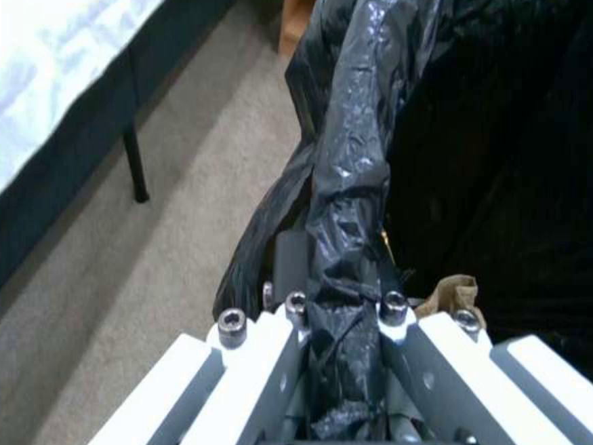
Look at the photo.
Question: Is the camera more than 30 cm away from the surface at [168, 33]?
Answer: yes

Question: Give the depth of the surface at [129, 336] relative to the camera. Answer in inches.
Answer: 22.8 in

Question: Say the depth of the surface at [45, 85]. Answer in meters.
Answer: 0.314 m

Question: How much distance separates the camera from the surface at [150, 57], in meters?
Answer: 0.571 m

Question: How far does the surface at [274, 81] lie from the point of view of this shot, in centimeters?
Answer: 103.4 cm

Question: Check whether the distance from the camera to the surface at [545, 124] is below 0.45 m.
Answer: yes

